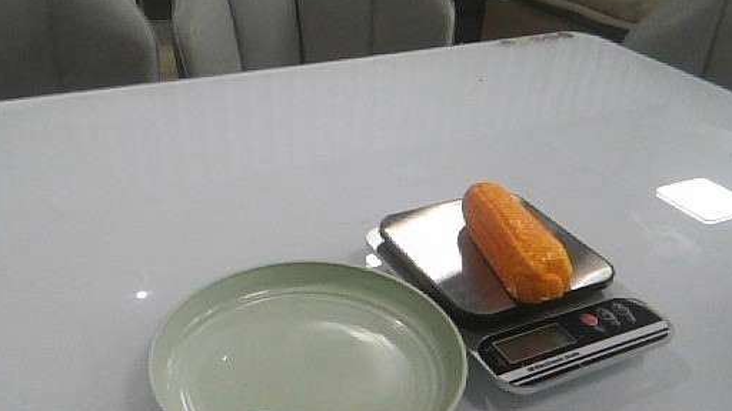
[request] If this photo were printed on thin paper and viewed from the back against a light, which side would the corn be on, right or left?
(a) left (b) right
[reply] (a) left
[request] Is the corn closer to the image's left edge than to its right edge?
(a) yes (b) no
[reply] (b) no
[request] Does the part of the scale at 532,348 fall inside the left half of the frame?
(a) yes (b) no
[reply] (b) no
